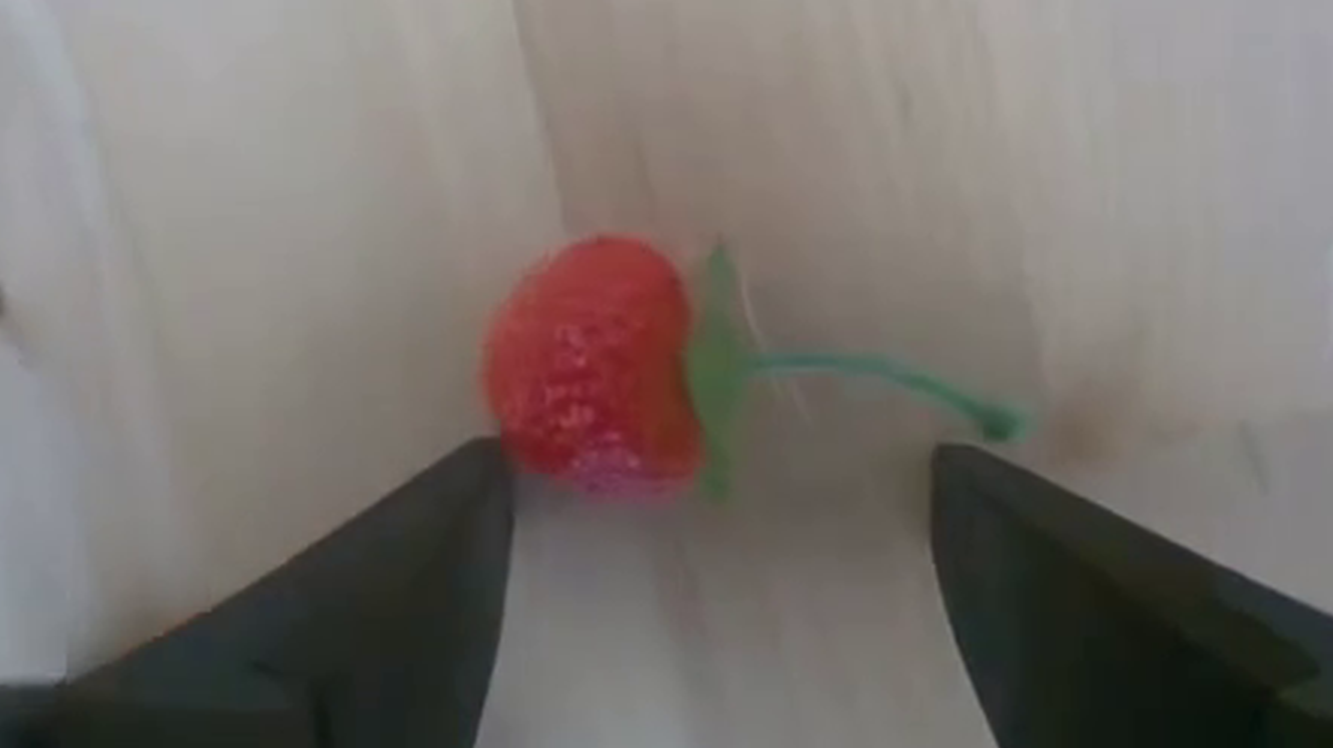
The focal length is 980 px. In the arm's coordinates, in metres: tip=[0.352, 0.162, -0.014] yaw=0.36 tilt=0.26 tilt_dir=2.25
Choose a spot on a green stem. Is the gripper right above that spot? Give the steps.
Green stem: at (876, 369)
Going straight down, the gripper lands at: (743, 503)
Offset right in the image ≈ 0.015 m
Offset up in the image ≈ 0.016 m
Image right, in the arm's axes = (cos(yaw), sin(yaw)) = (cos(0.36), sin(0.36)) = (0.936, 0.352)
Image up, in the arm's axes = (-sin(yaw), cos(yaw)) = (-0.352, 0.936)
Move = offset right * image right + offset up * image up = 0.015 * (0.936, 0.352) + 0.016 * (-0.352, 0.936) = (0.008, 0.020) m
Goal = tip + move = (0.352, 0.162) + (0.008, 0.020) = (0.360, 0.182) m
Length of the move = sqrt(0.008^2 + 0.020^2) = 0.022 m
Lined up (within 0.02 m)? 0.022 >= 0.02, so no
